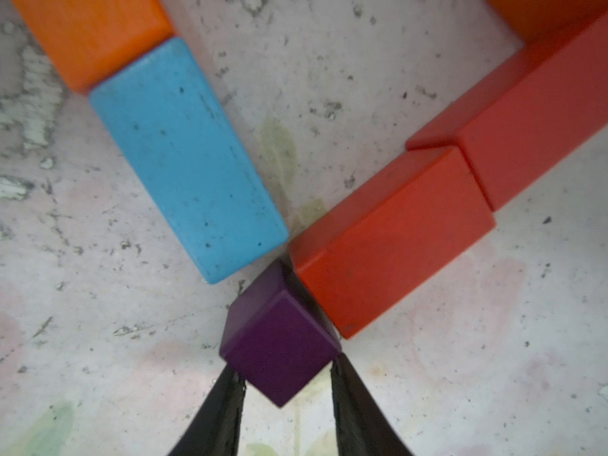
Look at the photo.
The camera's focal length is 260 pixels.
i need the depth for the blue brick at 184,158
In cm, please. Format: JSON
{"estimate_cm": 6.6}
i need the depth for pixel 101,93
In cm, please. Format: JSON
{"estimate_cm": 6.0}
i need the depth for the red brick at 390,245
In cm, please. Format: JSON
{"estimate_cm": 8.1}
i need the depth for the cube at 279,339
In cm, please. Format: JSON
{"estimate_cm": 8.1}
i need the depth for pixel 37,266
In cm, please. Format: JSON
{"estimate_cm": 9.1}
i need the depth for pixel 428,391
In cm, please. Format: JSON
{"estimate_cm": 13.3}
